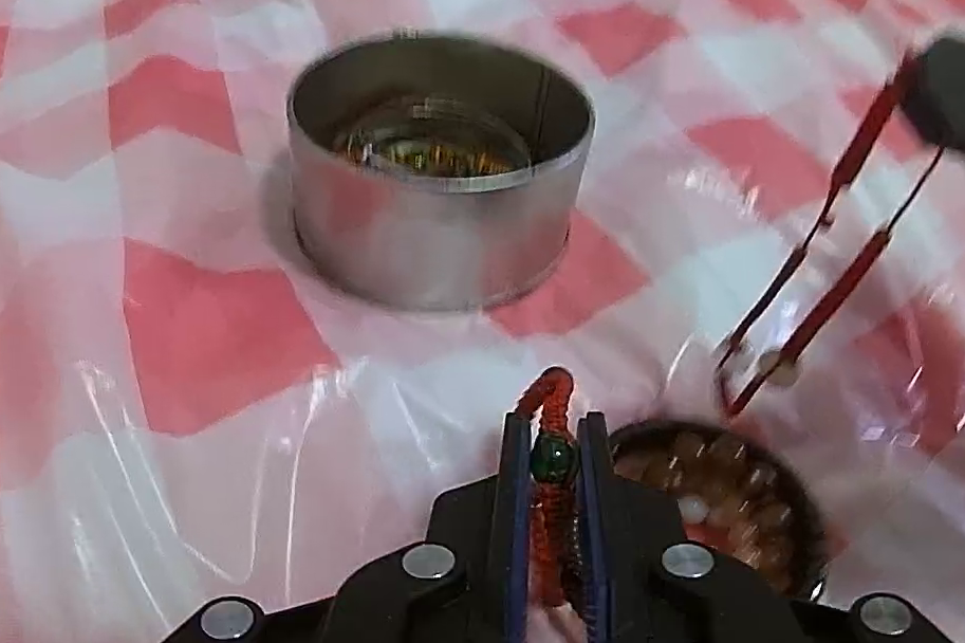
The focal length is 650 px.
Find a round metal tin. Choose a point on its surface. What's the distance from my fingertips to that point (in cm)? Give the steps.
Where the fingertips would meet: at (543, 441), depth ≈ 13.1 cm
Round metal tin: at (441, 187), depth ≈ 16.7 cm
Forward = object depth − fingertip depth = 16.7 − 13.1 = 3.6 cm
Right of the fingertips ≈ -2.7 cm
Down from the fingertips ≈ -5.6 cm
Total distance = √(forward² + right² + down²) = √(3.6² + (-2.7)² + (-5.6)²) = 7.2 cm
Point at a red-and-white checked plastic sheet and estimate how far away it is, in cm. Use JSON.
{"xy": [21, 386], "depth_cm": 12.1}
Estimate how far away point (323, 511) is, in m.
0.138
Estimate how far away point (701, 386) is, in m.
0.193
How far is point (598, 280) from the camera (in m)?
0.219
